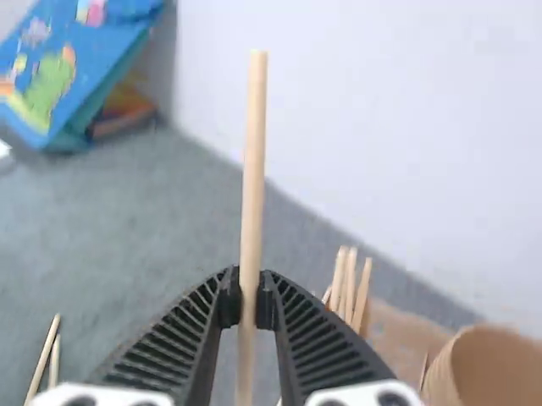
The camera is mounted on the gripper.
Does the camera see the colourful blue book at (x=59, y=76) from a shorter distance than the wooden chopstick at (x=251, y=170)? Answer: no
Does the camera see the spot at pixel (x=343, y=359) from a shorter distance than the spot at pixel (x=457, y=358)? Answer: yes
Does the camera see the white wall at (x=381, y=127) from a shorter distance than the spot at pixel (x=163, y=47)? Answer: yes
Does the camera see the spot at pixel (x=412, y=233) from a shorter distance than the spot at pixel (x=471, y=137)? Answer: no
Does the camera see the spot at pixel (x=378, y=304) from a shorter distance than the spot at pixel (x=436, y=125)? Answer: yes
how far apart the white wall at (x=381, y=127) and the spot at pixel (x=163, y=47)
[inches] Answer: roughly 13.9 inches
